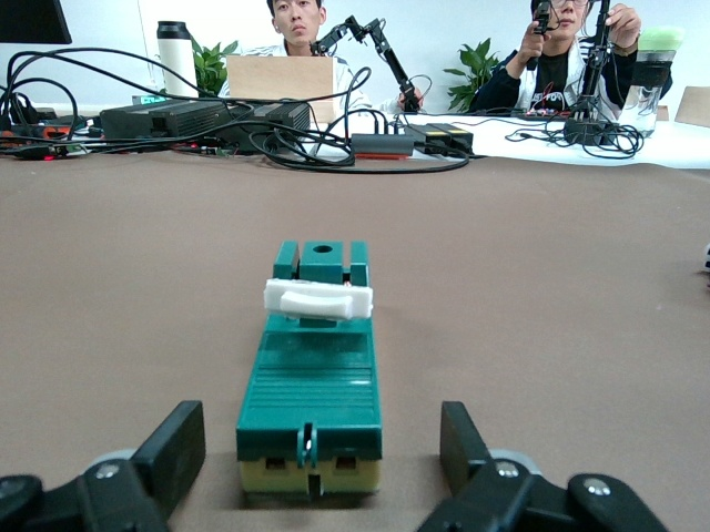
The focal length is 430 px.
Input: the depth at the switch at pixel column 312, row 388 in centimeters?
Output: 14.2 centimetres.
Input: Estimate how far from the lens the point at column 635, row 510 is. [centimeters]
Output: Somewhere near 9.2 centimetres.
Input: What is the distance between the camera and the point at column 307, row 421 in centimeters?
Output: Around 12.9 centimetres.
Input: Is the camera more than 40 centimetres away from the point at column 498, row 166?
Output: yes
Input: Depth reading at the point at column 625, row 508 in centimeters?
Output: 9.3 centimetres.
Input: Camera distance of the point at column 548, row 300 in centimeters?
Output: Roughly 25.7 centimetres.
